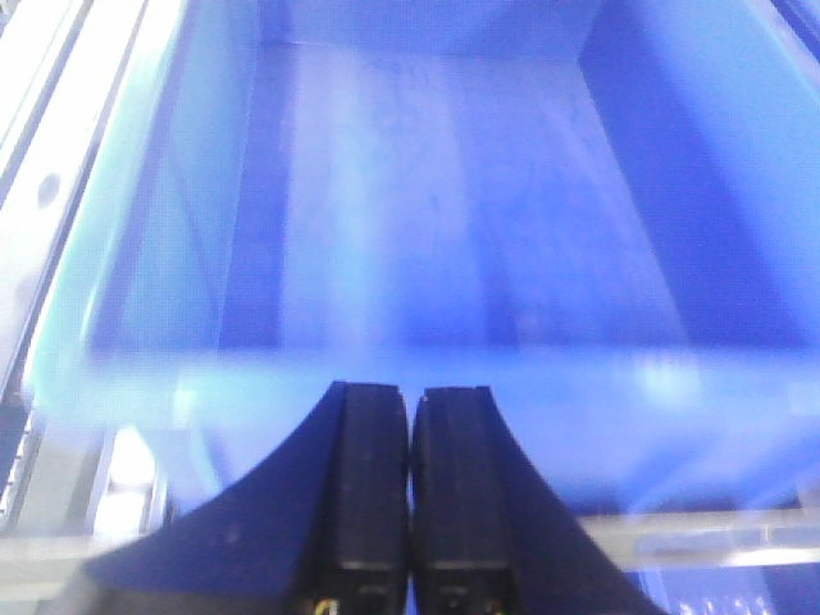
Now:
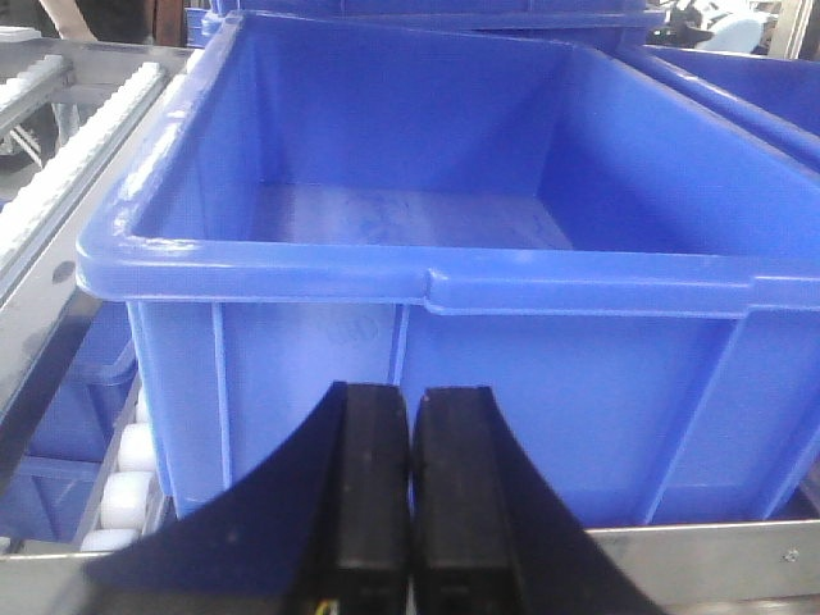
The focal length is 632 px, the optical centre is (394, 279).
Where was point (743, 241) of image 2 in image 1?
[798, 225]
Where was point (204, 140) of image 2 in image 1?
[179, 102]
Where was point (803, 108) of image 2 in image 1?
out of view
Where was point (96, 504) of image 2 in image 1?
[110, 462]
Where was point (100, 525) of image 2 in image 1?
[115, 486]
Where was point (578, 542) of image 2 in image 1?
on the gripper
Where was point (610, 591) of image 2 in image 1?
on the gripper
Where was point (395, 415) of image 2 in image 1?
on the gripper
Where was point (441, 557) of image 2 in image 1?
on the gripper
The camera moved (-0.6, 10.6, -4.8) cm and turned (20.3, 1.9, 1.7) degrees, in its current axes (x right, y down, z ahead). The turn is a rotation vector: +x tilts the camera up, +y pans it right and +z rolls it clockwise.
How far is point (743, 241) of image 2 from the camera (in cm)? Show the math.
Same point in image 1: (798, 225)
Lens distortion: small
Corrected for the turn = (798, 225) rotated by (-20.3, -1.9, -1.7) degrees = (782, 440)
Parallax in y = 440 − 241 = 199 px
Pixels from centre = 440 − 279 = 161 px
Depth = (focal length × move down − pixels from centre × move ahead) / parallax = (632 × 10.6 − 161 × (-4.8)) / 199 = (6699.2 − (-772.8)) / 199 = 7472 / 199 = 37.5 cm
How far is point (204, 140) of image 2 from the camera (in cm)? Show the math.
Same point in image 1: (179, 102)
Lens distortion: small
Corrected for the turn = (179, 102) rotated by (-20.3, -1.9, -1.7) degrees = (161, 336)
Parallax in y = 336 − 140 = 196 px
Pixels from centre = 336 − 279 = 57 px
Depth = (focal length × move down − pixels from centre × move ahead) / parallax = (632 × 10.6 − 57 × (-4.8)) / 196 = (6699.2 − (-273.6)) / 196 = 6972.8 / 196 = 35.6 cm
